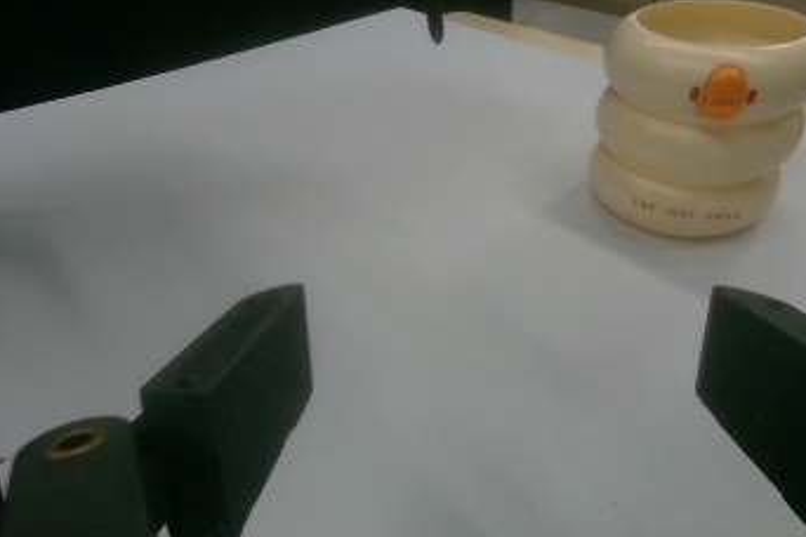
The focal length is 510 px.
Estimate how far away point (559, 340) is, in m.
0.230
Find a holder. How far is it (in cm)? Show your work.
Pixel: (712, 116)
Opposite edges: (600, 104), (803, 131)
Apparent size = √((803 − 600)² + (131 − 104)²) = 205 px
Real size ≈ 9.7 cm
Depth = focal length × real size / apparent size = 510 × 9.7 / 205 = 24.1 cm
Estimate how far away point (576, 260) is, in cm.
27.1
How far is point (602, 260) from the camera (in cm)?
27.0
